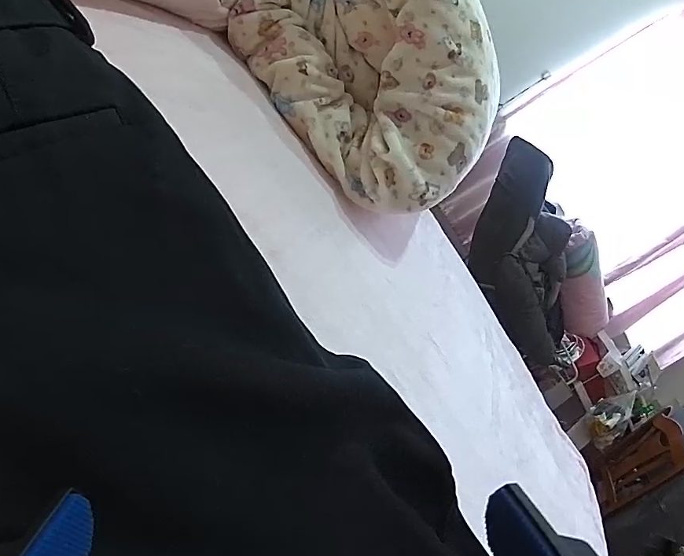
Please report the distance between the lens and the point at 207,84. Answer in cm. Depth: 46.1 centimetres.
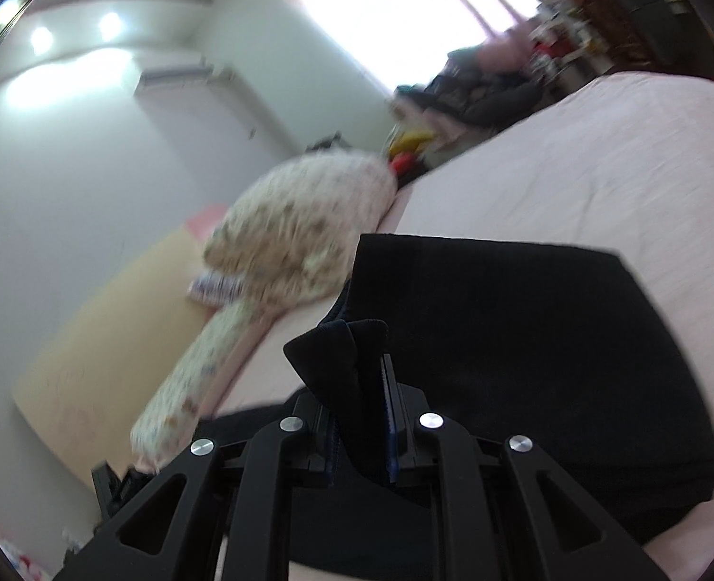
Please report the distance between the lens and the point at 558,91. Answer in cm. Depth: 106.5 centimetres.
